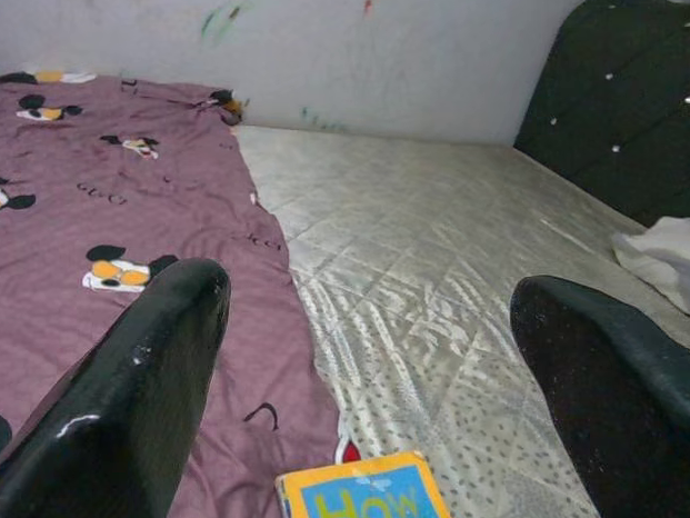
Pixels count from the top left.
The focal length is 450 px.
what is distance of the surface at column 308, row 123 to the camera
About 143.9 cm
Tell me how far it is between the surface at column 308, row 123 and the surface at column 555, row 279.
About 142.4 cm
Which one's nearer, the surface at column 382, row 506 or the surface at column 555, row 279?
The surface at column 555, row 279
